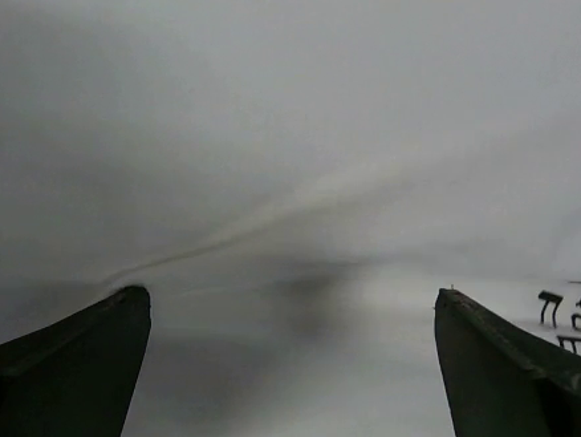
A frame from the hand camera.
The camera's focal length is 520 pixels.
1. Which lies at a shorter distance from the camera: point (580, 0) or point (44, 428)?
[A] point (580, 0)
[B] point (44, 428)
B
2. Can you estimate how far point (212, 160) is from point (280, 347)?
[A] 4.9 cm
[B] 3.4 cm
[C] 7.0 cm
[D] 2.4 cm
C
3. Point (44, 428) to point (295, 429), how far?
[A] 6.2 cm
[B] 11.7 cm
B
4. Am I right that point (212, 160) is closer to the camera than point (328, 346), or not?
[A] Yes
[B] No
A
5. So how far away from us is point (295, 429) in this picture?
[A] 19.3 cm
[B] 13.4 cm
A
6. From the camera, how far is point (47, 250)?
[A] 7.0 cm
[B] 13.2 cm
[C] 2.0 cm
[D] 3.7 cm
B
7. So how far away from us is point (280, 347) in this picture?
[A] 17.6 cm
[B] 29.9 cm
A
